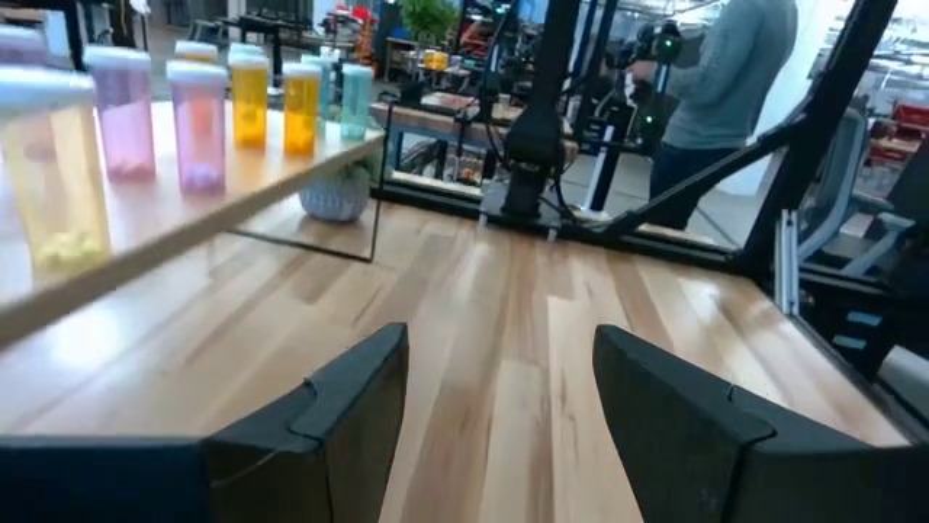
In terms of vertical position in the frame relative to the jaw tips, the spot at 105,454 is further down.
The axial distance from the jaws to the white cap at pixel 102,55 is 5.6 inches.
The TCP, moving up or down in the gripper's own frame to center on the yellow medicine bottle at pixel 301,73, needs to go 2.8 inches up.
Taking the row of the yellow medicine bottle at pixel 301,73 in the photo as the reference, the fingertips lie below it.
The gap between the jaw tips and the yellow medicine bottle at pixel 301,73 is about 12.0 inches.
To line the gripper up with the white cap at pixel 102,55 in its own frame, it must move 2.9 inches up.
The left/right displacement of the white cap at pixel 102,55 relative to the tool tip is 7.2 inches left.
